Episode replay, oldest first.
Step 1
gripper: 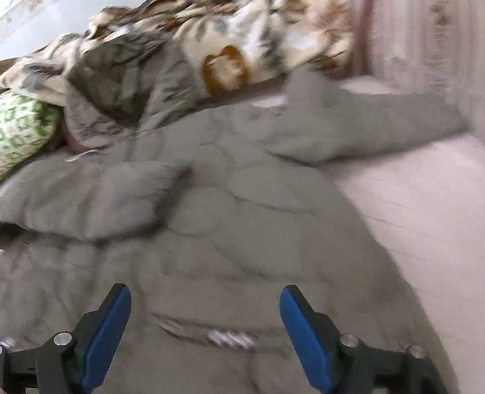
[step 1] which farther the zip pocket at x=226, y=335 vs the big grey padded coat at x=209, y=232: big grey padded coat
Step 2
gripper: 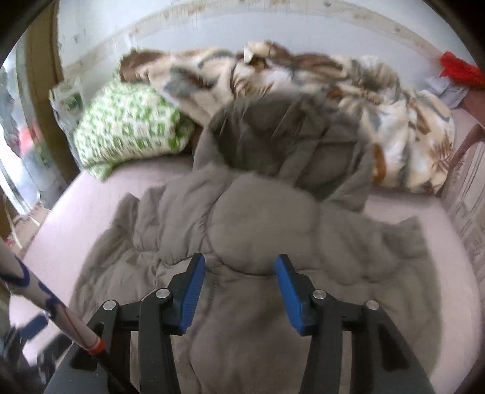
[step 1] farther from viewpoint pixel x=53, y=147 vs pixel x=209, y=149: pixel x=53, y=147
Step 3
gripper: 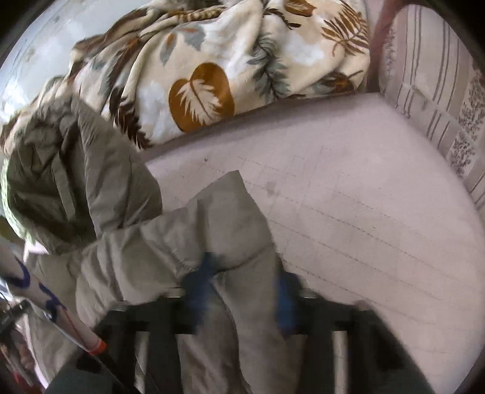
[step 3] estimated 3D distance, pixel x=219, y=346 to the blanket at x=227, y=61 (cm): 35
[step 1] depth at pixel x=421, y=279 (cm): 19
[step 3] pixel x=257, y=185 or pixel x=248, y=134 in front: pixel x=257, y=185
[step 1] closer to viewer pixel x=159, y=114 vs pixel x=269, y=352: pixel x=269, y=352
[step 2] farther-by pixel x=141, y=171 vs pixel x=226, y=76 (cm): 12
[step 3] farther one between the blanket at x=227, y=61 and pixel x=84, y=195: blanket at x=227, y=61
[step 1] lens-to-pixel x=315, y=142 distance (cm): 30
